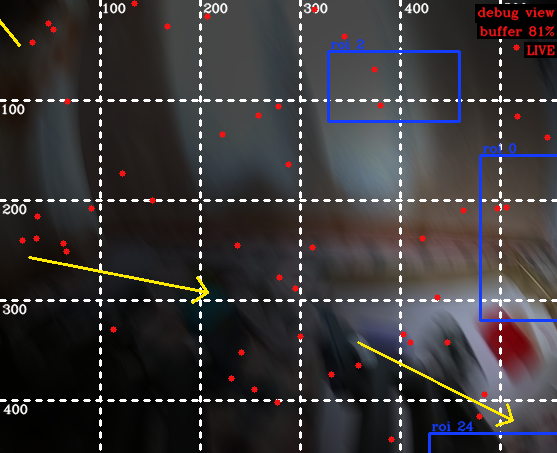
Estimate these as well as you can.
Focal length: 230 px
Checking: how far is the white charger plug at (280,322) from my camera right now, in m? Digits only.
0.085
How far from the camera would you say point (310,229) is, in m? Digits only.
0.424
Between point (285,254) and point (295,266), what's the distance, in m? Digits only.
0.044
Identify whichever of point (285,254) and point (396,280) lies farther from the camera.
point (285,254)
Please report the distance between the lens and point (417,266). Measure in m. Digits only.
0.223
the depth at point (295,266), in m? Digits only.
0.349
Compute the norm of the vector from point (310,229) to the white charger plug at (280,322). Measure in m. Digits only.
0.346
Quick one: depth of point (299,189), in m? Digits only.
0.392
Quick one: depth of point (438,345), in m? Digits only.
0.128
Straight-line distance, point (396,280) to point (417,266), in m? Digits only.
0.029
